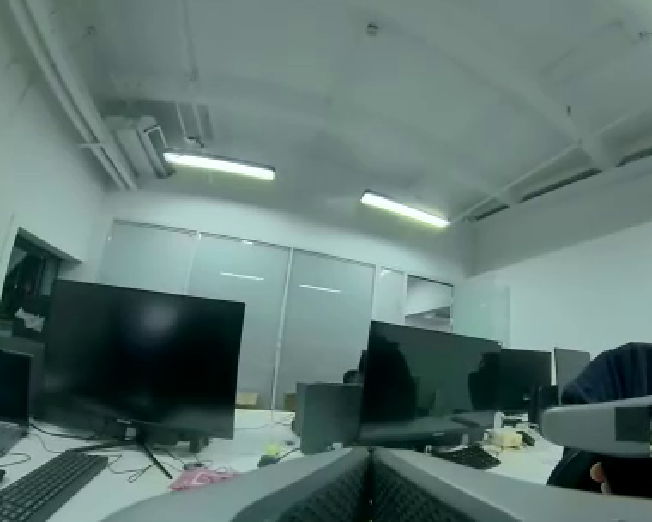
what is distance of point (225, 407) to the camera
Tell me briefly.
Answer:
I'd say 0.61 m.
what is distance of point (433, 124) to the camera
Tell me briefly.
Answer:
I'd say 2.97 m.
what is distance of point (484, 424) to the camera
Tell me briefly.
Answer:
I'd say 0.78 m.
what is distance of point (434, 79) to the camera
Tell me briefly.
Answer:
I'd say 2.42 m.
